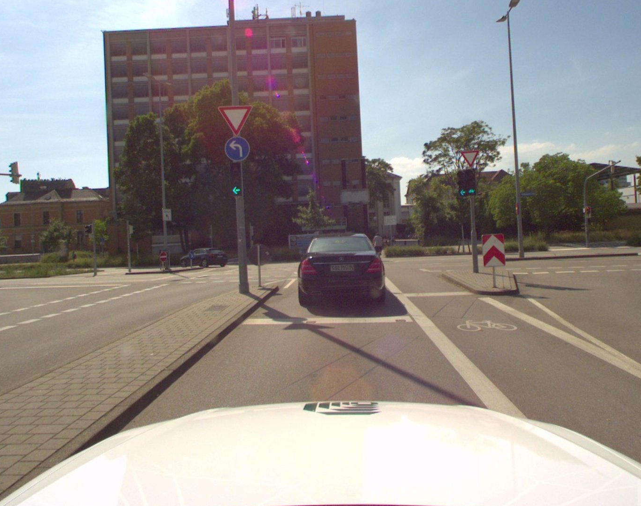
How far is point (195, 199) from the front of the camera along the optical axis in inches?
1853

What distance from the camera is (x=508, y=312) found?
8.04 meters

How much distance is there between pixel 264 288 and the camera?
11.8m

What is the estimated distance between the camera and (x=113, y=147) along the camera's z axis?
77.3 meters

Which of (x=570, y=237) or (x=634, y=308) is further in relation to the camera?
(x=570, y=237)

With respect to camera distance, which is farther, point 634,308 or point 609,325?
point 634,308

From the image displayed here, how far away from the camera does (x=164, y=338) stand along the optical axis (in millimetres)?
6445

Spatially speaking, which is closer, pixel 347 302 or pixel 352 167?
pixel 347 302

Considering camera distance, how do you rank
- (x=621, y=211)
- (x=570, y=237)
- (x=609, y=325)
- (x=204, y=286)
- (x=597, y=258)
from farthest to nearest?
(x=621, y=211), (x=570, y=237), (x=597, y=258), (x=204, y=286), (x=609, y=325)

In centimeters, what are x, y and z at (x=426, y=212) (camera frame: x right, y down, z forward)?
(1728, -658, 7318)

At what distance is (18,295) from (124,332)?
462 inches

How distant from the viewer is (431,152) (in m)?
65.0

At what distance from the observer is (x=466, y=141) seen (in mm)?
60430

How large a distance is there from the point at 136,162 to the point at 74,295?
36.2m

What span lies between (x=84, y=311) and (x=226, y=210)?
39074 mm

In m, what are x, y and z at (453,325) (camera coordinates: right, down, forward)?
(2.11, 1.13, 7.23)

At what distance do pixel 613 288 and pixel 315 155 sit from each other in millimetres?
68514

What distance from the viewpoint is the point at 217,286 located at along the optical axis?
584 inches

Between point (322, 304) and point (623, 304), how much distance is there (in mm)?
5778

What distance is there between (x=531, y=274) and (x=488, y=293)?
13.6 ft

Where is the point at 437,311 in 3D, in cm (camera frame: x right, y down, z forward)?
(215, 106, 839)

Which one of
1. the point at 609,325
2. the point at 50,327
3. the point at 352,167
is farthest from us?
the point at 352,167

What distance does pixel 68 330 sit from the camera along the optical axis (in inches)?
320
